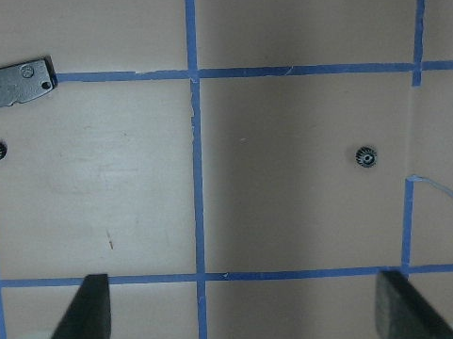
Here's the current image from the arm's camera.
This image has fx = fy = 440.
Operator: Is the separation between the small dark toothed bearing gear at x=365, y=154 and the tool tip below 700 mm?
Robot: Yes
